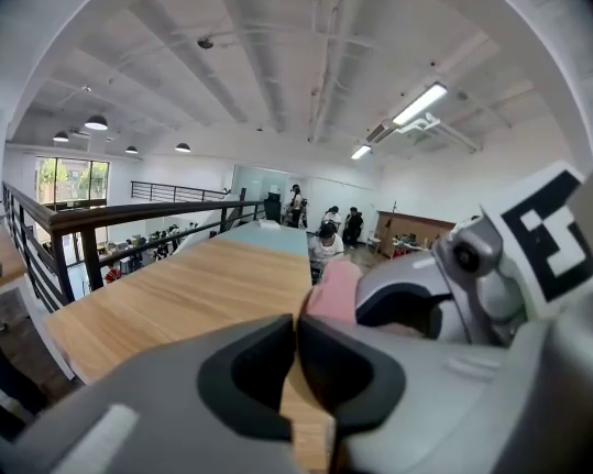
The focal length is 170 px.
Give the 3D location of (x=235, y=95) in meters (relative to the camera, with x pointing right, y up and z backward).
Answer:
(-1.615, 3.839, -3.476)

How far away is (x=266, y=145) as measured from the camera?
17.950 feet

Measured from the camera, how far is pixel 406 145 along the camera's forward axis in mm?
3687

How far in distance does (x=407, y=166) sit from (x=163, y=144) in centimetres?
896.9

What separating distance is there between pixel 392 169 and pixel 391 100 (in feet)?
10.035

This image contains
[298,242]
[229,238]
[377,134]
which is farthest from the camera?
[377,134]

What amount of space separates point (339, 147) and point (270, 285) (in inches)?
239.82

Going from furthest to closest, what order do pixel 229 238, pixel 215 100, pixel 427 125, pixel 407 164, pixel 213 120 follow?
pixel 213 120, pixel 407 164, pixel 215 100, pixel 427 125, pixel 229 238

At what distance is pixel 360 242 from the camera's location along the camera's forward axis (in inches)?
244.85

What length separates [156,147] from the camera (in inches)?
200.93

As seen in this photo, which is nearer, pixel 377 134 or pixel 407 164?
pixel 377 134

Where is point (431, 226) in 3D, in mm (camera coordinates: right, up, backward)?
(3049, 231, -3158)

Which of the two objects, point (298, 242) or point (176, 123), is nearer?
point (298, 242)

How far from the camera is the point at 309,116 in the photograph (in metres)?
4.056

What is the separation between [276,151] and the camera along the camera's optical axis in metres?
5.535

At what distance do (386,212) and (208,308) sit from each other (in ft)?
19.209

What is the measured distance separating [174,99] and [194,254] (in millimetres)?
5317

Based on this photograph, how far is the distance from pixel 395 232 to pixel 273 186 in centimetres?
445.1

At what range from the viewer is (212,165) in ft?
18.159

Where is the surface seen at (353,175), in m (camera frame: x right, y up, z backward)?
(2.112, 2.259, -5.721)

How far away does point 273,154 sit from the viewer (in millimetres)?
5562

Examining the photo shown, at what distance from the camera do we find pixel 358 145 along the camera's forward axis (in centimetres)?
499.5

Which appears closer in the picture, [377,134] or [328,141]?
[377,134]
